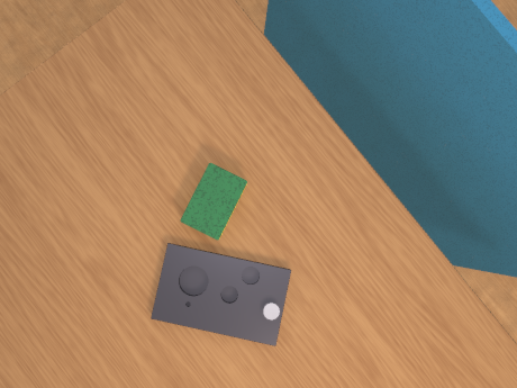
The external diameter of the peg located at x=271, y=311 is 2.4 cm.
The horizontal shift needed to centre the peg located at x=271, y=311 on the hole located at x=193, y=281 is 12.5 cm.
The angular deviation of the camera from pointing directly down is 4°.
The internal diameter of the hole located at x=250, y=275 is 2.8 cm.
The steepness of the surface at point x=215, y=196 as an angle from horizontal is 0°.
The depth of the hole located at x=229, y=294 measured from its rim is 1.3 cm.
